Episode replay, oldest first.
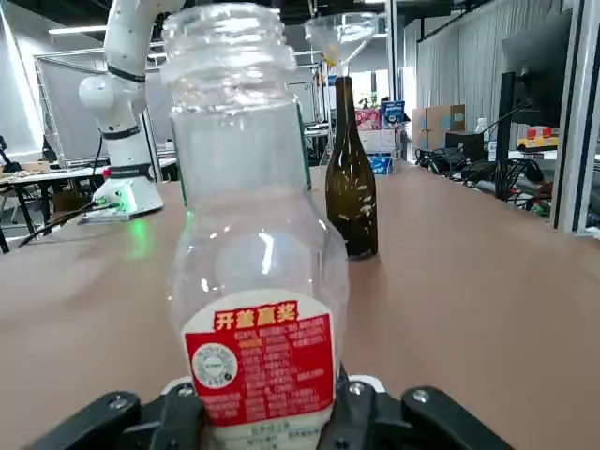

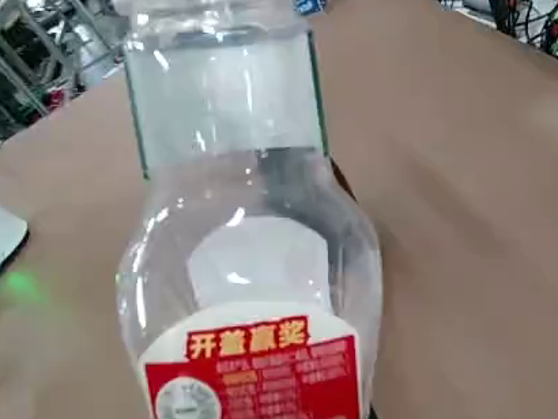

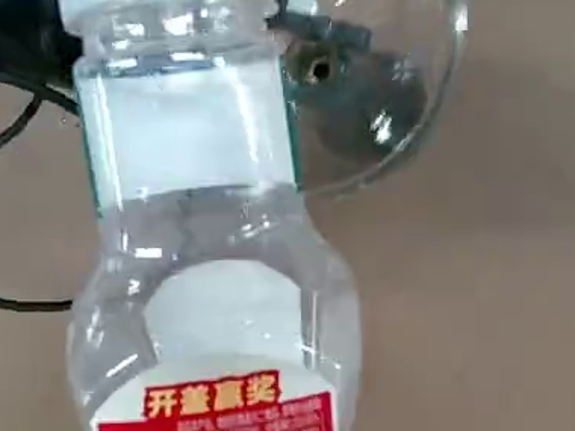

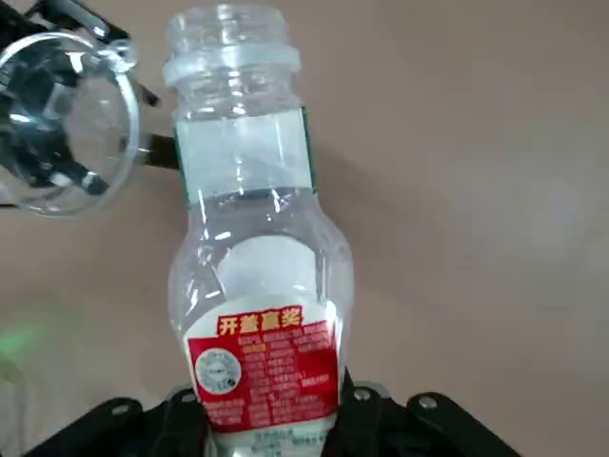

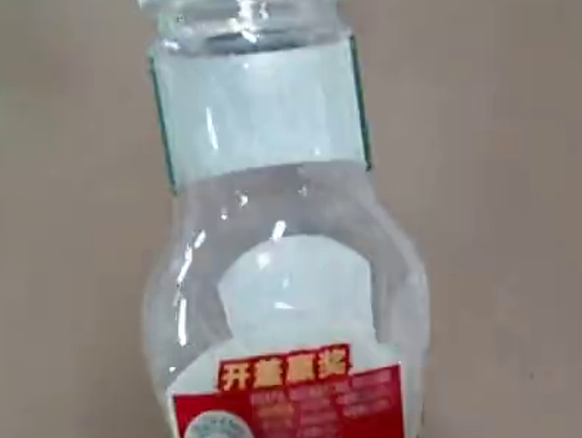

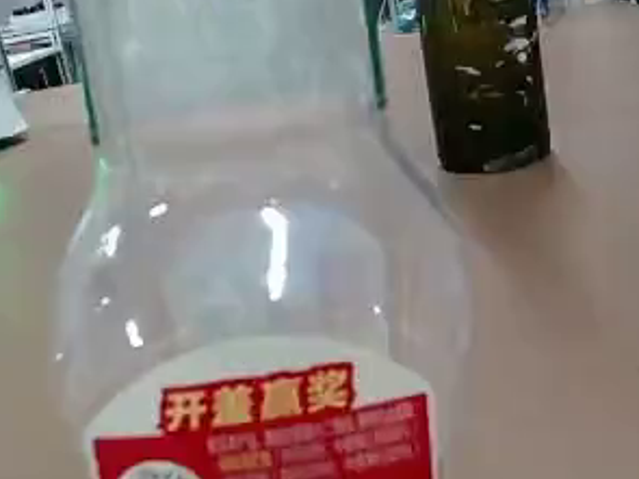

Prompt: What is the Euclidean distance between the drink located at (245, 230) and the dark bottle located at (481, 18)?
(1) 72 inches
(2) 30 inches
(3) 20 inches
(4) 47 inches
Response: (3)

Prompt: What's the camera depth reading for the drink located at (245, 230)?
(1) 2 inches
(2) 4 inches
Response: (2)

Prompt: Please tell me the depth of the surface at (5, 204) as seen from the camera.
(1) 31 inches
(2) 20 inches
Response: (1)

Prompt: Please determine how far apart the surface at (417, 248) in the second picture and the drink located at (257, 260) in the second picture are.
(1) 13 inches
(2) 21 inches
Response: (2)

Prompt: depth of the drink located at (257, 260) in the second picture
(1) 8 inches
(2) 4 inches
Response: (2)

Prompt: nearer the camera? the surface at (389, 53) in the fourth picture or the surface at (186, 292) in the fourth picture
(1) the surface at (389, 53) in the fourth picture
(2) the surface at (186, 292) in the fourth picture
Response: (2)

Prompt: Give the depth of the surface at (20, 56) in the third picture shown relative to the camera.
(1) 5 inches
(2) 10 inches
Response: (2)

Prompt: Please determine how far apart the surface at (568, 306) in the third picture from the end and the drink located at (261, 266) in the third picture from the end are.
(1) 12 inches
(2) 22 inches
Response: (2)

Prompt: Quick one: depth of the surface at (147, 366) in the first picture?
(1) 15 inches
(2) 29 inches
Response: (1)

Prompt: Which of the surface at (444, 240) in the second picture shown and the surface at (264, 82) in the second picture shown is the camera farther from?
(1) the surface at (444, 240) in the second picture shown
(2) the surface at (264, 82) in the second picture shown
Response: (1)

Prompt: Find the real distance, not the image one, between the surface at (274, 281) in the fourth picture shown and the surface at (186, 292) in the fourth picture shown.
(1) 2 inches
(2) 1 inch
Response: (2)

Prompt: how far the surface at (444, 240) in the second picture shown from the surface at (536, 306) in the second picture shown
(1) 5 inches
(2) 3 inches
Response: (1)

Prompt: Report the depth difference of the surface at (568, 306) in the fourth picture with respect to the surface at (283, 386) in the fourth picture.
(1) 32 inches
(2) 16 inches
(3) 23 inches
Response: (2)

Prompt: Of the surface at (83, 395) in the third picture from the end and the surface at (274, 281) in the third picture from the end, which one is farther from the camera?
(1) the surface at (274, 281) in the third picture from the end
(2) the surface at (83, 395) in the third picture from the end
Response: (2)

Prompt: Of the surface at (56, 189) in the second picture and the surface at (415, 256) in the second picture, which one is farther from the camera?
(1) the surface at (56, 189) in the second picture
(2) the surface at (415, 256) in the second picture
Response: (1)

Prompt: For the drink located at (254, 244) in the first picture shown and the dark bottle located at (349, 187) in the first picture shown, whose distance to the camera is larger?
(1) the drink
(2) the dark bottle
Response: (2)

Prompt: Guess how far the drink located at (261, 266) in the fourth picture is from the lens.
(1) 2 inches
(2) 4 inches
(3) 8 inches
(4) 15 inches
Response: (2)

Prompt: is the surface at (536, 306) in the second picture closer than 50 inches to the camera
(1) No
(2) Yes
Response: (2)

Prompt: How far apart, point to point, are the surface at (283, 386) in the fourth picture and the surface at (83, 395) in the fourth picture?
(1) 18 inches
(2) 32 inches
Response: (2)

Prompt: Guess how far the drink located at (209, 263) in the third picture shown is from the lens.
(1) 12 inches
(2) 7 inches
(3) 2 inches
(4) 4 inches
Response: (4)

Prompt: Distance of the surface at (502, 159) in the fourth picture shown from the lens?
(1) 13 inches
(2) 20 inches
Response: (2)

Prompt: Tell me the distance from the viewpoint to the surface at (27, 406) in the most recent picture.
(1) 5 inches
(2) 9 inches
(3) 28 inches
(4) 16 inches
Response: (4)

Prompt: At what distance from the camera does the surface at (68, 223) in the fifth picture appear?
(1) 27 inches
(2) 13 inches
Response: (1)

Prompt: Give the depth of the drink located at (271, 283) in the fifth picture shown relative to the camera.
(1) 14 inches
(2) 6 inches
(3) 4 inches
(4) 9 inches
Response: (3)

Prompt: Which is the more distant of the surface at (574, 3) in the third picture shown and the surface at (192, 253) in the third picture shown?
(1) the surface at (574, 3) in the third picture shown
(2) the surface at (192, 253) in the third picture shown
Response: (1)

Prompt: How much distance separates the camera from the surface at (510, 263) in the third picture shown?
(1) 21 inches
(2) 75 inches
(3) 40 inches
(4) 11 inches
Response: (1)

